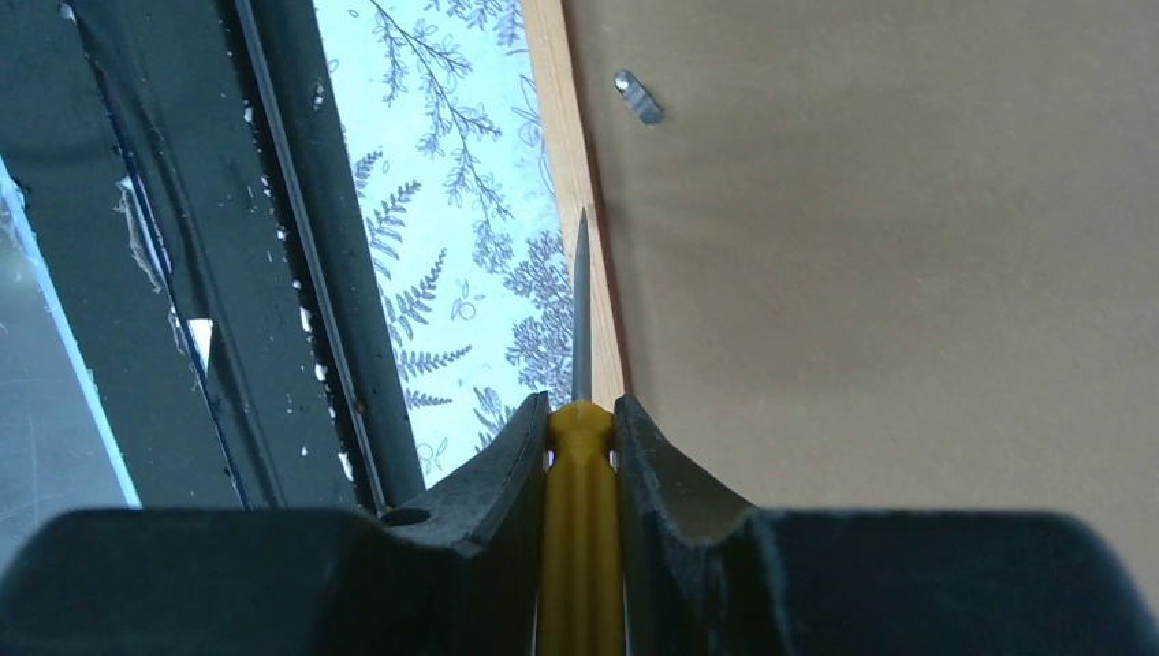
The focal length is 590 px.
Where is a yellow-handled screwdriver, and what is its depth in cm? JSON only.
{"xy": [580, 520], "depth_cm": 10.5}
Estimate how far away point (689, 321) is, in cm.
23.5
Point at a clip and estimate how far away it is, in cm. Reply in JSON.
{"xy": [637, 96], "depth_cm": 21.4}
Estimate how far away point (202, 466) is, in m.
0.29
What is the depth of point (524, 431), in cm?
11.3
